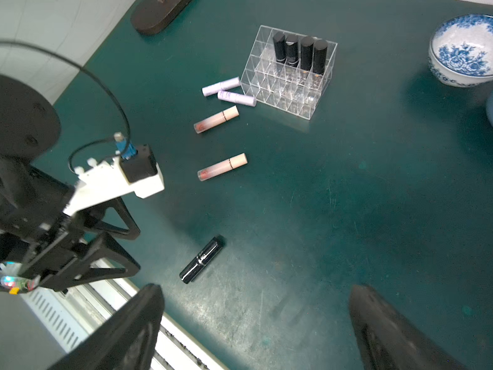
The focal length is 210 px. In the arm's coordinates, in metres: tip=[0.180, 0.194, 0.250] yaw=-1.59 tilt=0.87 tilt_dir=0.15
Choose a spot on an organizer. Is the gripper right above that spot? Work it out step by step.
Organizer: pixel (284, 95)
Where the gripper would land: (285, 278)
Error right in the picture ≈ 0.015 m
Error up in the picture ≈ 0.300 m
Picture right, in the arm's axes = (cos(yaw), sin(yaw)) = (cos(-1.59), sin(-1.59)) = (-0.019, -1.000)
Picture up, in the arm's axes = (-sin(yaw), cos(yaw)) = (1.000, -0.019)
Move = error right × picture right + error up × picture up = 0.015 × (-0.019, -1.000) + 0.300 × (1.000, -0.019) = (0.300, -0.021) m
Target = tip + move = (0.180, 0.194) + (0.300, -0.021) = (0.480, 0.173) m
Distance to move = √(0.300² + (-0.021)²) = 0.301 m
Lined up (within 0.02 m)? 0.301 ≥ 0.02, so no
